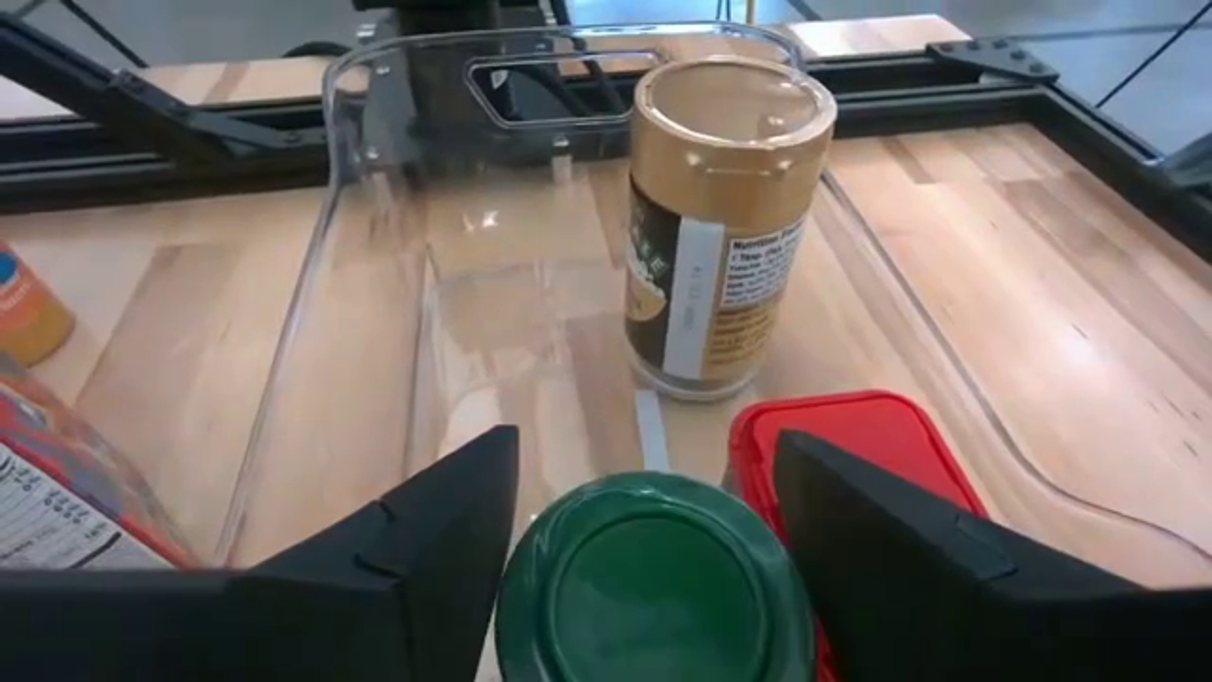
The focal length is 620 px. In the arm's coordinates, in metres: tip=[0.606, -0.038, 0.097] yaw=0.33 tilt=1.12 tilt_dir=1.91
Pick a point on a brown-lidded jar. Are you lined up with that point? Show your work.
Brown-lidded jar: at (724, 228)
Spot straight below the gripper: (642, 648)
Offset right in the picture ≈ 0.025 m
Offset up in the picture ≈ 0.086 m
Picture right, in the arm's axes = (cos(yaw), sin(yaw)) = (cos(0.33), sin(0.33)) = (0.946, 0.324)
Picture up, in the arm's axes = (-sin(yaw), cos(yaw)) = (-0.324, 0.946)
Move = offset right × picture right + offset up × picture up = 0.025 × (0.946, 0.324) + 0.086 × (-0.324, 0.946) = (-0.004, 0.089) m
Goal = tip + move = (0.606, -0.038) + (-0.004, 0.089) = (0.602, 0.051) m
Length of the move = √((-0.004)² + 0.089²) = 0.089 m
Lined up (within 0.02 m)? 0.089 ≥ 0.02, so no
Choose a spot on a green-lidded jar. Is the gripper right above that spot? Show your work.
Green-lidded jar: at (642, 576)
Spot straight below the gripper: (642, 648)
Offset right in the picture ≈ -0.004 m
Offset up in the picture ≈ -0.025 m (measured parallel to the ground, though from here the point appears above the landing spot)
Picture right, in the arm's axes = (cos(yaw), sin(yaw)) = (cos(0.33), sin(0.33)) = (0.946, 0.324)
Picture up, in the arm's axes = (-sin(yaw), cos(yaw)) = (-0.324, 0.946)
Move = offset right × picture right + offset up × picture up = -0.004 × (0.946, 0.324) + (-0.025) × (-0.324, 0.946) = (0.004, -0.025) m
Goal = tip + move = (0.606, -0.038) + (0.004, -0.025) = (0.610, -0.063) m
Length of the move = √(0.004² + (-0.025)²) = 0.025 m
Lined up (within 0.02 m)? 0.025 ≥ 0.02, so no
